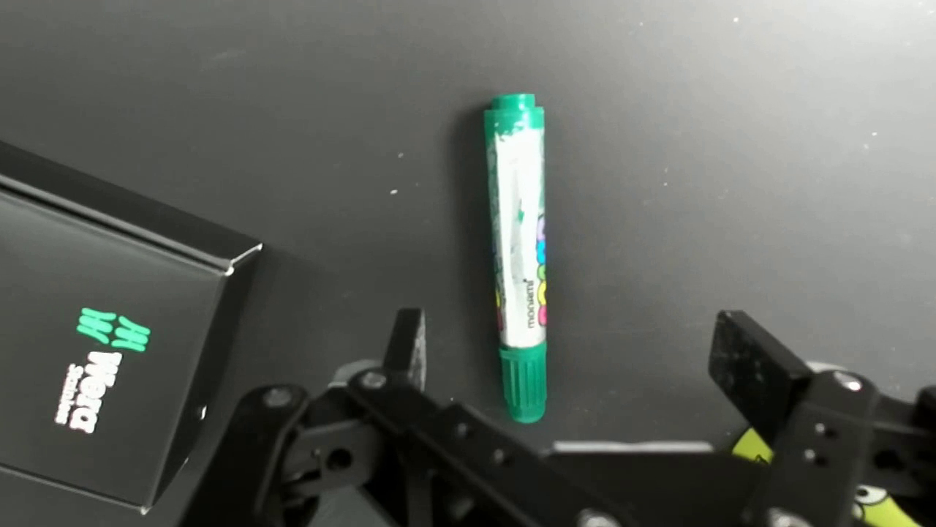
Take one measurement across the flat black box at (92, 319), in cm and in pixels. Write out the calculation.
Real span ≈ 10.0 cm
Opposite edges: (42, 482), (132, 192)
Apparent span = sqrt((132 - 42)^2 + (482 - 192)^2) = 304 px
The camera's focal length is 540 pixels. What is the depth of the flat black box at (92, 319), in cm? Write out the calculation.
Distance from the camera = focal length * real span / apparent span = 540 * 10.0 / 304 = 17.8 cm
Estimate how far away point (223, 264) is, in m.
0.164
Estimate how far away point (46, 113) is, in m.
0.178
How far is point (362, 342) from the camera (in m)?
0.207
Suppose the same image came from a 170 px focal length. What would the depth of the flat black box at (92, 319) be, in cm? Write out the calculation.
Distance from the camera = focal length * real span / apparent span = 170 * 10.0 / 304 = 5.6 cm
